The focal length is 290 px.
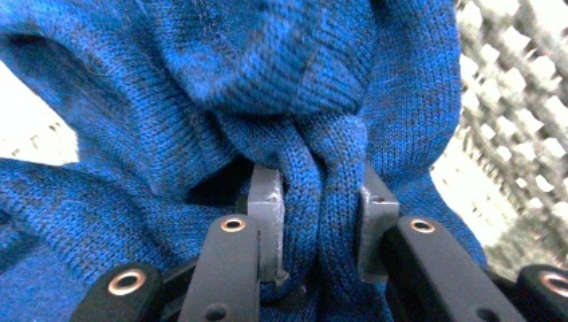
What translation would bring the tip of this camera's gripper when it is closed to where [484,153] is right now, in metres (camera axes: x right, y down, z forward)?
(0.083, -0.011, 0.020)

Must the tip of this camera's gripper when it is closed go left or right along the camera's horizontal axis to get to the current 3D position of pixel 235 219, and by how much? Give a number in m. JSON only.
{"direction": "left", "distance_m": 0.022}

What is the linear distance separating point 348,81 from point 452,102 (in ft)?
0.095

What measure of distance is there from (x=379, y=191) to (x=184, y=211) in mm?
59

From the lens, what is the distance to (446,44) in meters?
0.075

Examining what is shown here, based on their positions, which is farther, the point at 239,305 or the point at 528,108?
the point at 528,108

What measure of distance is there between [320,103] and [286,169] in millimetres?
20

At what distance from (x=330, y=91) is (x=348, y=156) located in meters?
0.018

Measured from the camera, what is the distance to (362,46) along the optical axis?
0.250ft

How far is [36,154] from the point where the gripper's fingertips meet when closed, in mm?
123

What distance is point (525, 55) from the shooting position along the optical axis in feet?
0.277

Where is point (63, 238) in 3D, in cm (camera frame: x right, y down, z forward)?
(-6.2, 2.2, 8.1)

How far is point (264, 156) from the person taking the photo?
84 mm

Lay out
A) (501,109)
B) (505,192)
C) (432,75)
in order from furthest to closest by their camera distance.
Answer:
(505,192) > (501,109) > (432,75)

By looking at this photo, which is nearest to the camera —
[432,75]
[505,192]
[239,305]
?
[239,305]

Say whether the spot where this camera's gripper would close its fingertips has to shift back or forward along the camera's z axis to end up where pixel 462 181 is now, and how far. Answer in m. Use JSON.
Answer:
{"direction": "forward", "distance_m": 0.023}

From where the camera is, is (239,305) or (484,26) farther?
(484,26)

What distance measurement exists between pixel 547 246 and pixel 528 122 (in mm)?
71

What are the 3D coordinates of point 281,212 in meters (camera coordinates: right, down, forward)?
(-0.001, 0.014, 0.079)

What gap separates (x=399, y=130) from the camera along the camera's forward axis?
8.3 cm

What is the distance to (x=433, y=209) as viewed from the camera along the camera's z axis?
0.094m

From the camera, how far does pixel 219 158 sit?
0.088m

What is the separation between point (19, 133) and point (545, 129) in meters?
0.209

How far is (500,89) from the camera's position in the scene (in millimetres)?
101

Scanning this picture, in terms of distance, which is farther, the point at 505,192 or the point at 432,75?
the point at 505,192

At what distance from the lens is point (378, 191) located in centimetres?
7.6

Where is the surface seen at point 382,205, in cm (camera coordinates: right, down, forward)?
(2.5, 1.1, 7.2)
